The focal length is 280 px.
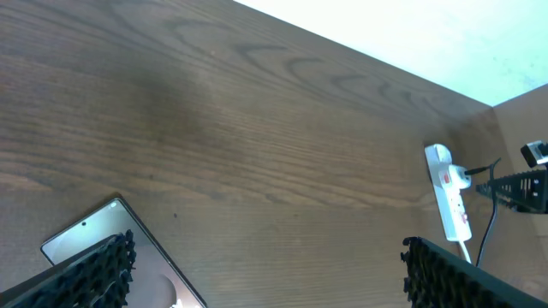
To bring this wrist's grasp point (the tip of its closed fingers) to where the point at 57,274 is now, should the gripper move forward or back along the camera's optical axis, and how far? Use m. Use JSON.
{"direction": "back", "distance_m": 0.028}

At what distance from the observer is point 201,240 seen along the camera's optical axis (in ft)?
1.09

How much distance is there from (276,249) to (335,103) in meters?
0.29

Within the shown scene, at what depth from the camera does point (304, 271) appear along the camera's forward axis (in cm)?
38.5

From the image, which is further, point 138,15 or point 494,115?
point 494,115

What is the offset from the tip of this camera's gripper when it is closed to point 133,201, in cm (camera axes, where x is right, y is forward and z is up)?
(-15.9, 21.3, -1.9)

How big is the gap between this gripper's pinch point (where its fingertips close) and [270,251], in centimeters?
29.0

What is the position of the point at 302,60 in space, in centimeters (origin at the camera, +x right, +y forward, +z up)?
(5.0, 52.3, 17.7)

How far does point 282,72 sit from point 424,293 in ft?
1.46

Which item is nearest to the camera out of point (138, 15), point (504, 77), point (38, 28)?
point (38, 28)

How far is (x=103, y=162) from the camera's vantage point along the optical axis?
306mm

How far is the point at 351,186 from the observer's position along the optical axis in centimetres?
48.0

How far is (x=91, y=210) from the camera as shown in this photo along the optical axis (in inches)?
11.28

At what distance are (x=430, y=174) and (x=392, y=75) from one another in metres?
0.25

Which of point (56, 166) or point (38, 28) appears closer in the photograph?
point (56, 166)

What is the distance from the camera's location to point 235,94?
42.3cm

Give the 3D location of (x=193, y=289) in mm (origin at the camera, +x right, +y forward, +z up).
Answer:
(-93, 311, -152)

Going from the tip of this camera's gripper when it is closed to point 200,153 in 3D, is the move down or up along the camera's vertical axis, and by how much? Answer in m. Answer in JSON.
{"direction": "up", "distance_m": 0.035}

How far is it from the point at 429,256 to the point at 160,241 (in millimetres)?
294

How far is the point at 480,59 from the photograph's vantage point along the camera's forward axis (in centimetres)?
68.1

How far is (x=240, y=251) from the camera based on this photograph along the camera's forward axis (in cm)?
35.0

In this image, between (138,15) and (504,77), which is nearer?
(138,15)

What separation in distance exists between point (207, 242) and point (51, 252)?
14.9 cm

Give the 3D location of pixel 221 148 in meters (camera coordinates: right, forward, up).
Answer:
(-0.075, 0.382, 0.008)

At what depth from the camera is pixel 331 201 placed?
1.471 feet

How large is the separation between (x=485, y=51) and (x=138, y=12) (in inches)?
29.16

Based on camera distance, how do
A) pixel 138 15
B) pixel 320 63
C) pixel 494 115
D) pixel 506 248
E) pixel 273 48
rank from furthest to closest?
pixel 494 115 → pixel 506 248 → pixel 320 63 → pixel 273 48 → pixel 138 15
